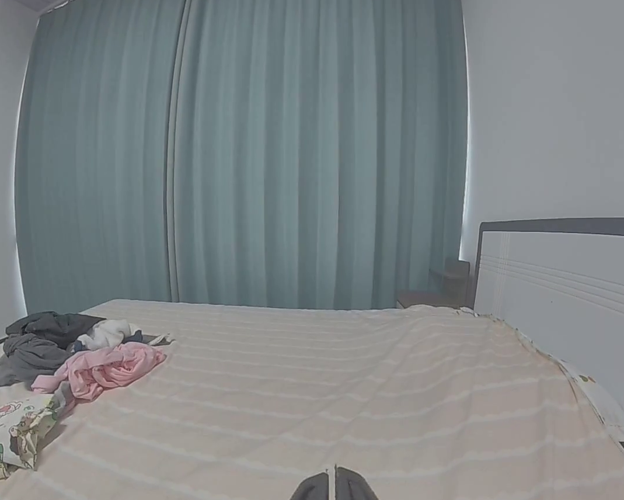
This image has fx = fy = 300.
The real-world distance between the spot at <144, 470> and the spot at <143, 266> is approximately 5.6 feet.
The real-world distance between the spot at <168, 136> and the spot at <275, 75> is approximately 2.4 feet.
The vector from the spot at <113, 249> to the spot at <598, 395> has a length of 7.9 feet.
